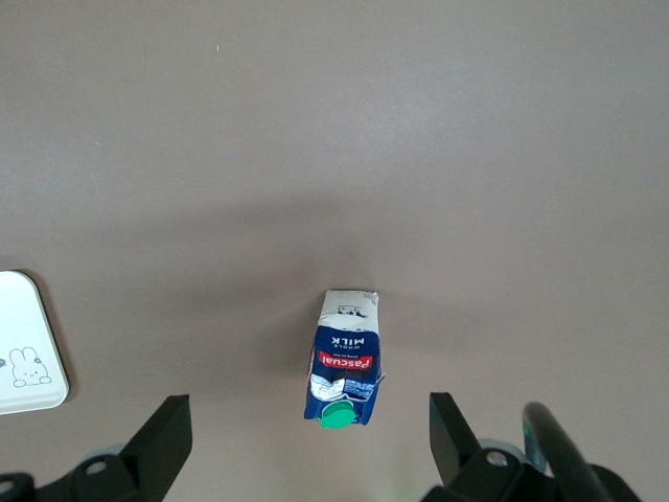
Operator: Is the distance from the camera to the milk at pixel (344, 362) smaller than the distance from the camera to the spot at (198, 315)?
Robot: yes
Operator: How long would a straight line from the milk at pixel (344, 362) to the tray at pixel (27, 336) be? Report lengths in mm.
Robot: around 498 mm
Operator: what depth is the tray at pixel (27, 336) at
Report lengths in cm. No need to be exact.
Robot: around 59 cm
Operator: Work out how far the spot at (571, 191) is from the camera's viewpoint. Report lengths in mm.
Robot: around 535 mm
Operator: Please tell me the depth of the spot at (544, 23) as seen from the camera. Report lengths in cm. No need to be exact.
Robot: around 49 cm
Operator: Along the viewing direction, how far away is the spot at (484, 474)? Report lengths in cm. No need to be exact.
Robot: around 10 cm
